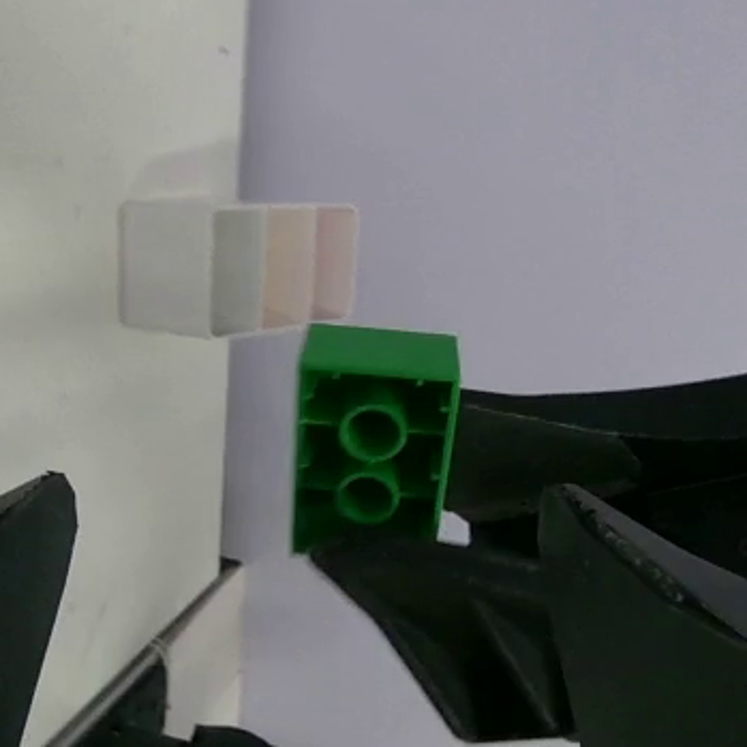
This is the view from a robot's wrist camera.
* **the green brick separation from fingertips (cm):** 2.8
